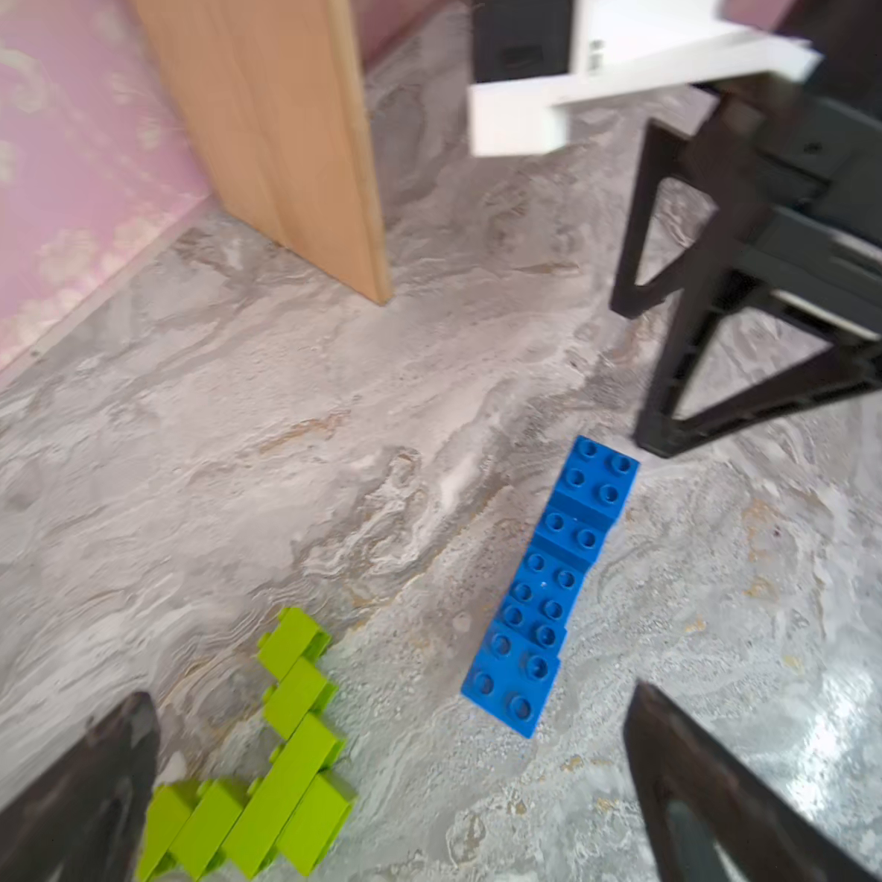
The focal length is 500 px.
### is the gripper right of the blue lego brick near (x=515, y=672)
no

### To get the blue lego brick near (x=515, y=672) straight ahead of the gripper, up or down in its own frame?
down

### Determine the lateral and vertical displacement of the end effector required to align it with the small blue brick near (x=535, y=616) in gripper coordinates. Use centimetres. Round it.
7 centimetres to the right, 9 centimetres down

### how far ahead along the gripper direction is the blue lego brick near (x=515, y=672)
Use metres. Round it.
0.08 metres

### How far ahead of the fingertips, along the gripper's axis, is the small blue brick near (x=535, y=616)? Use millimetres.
109 millimetres

